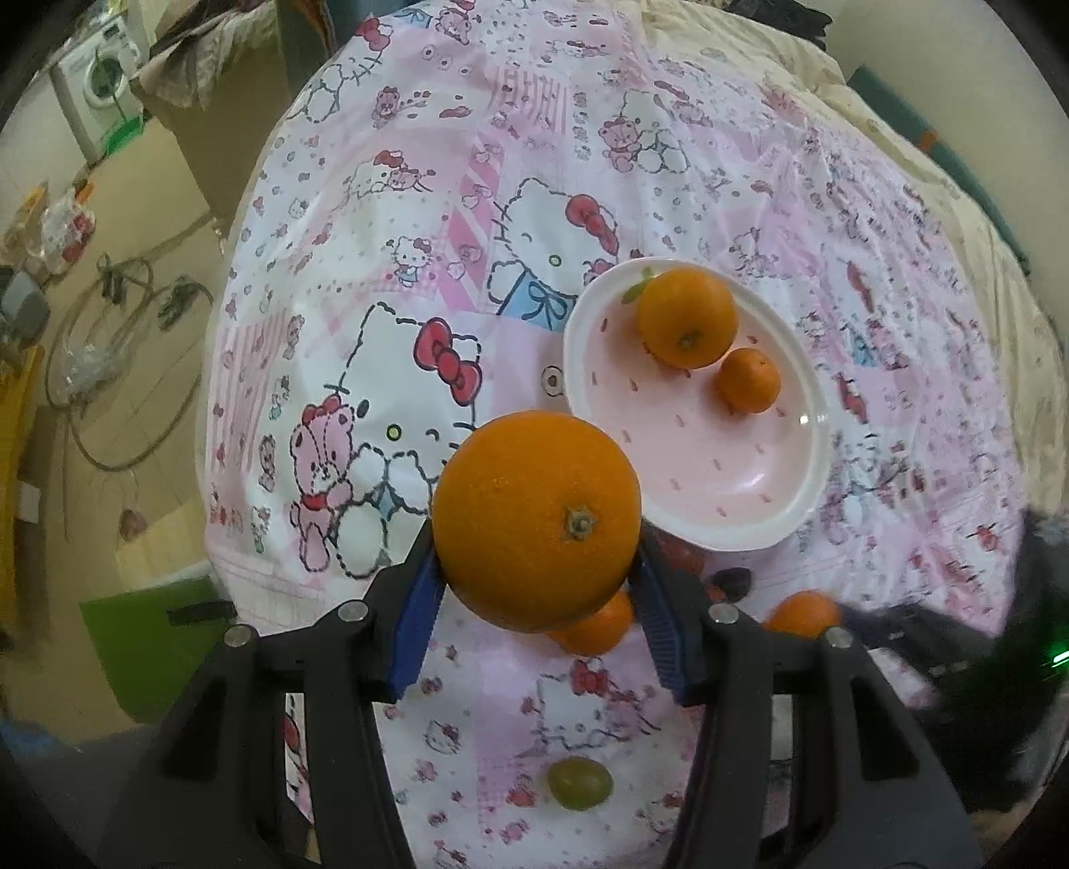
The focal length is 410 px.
Ignore everything else; how wide is the big orange located at (536, 508) (centimetres)? Leave out the unit.
5.3
At what distance from the camera does the pink plate appear (centimetres)? Leave out the unit.
23.7
Which is the far one, the big orange located at (536, 508) or the pink Hello Kitty bedspread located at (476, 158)?
pink Hello Kitty bedspread
